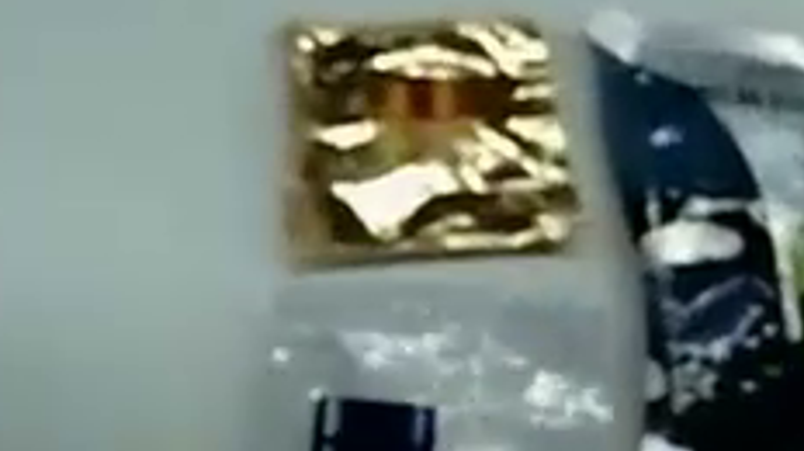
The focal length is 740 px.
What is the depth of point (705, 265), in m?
0.152
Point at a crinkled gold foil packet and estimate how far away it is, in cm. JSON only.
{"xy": [424, 119], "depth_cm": 16.8}
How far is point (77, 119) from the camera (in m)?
0.160
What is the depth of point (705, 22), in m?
0.193
